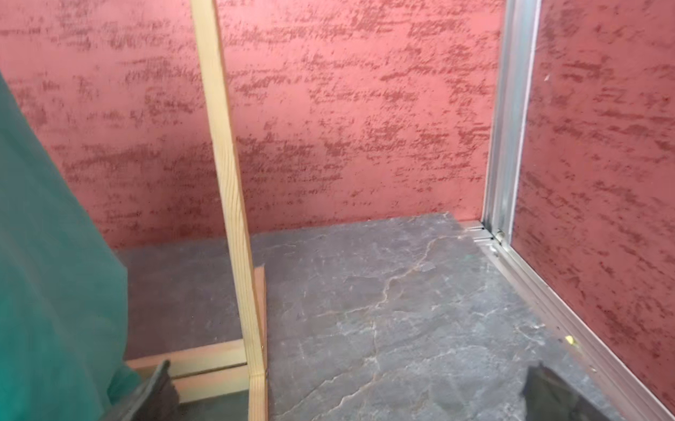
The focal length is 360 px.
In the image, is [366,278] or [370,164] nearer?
[366,278]

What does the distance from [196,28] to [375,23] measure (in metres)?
0.313

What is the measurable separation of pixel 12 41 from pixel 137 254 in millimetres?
281

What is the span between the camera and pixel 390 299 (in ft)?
1.324

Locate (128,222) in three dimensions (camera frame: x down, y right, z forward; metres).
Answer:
(0.014, -0.303, 0.533)

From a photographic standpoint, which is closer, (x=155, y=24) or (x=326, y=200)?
(x=155, y=24)

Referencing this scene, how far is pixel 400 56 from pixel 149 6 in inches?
12.38

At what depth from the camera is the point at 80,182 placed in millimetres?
503

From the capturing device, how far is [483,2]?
0.458 metres

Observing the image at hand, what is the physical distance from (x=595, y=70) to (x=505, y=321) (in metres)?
0.260

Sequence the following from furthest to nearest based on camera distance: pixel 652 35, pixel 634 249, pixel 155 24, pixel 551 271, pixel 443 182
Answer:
pixel 443 182
pixel 551 271
pixel 155 24
pixel 634 249
pixel 652 35

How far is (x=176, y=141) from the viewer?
490 millimetres

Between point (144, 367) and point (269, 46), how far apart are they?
35.3 cm

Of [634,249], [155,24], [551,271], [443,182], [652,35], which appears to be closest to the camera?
[652,35]

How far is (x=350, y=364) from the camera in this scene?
0.331m

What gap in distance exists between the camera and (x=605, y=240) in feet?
1.234

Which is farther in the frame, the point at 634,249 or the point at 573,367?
the point at 634,249

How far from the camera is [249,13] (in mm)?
434

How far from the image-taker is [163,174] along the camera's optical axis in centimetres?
50.8

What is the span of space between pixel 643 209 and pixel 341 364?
30.6cm

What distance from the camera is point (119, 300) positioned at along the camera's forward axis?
24.4cm

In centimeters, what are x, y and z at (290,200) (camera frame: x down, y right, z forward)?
(-1.5, -7.0, 53.9)

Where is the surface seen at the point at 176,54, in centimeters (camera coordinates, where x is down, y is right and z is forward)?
(-18.3, -20.1, 44.6)
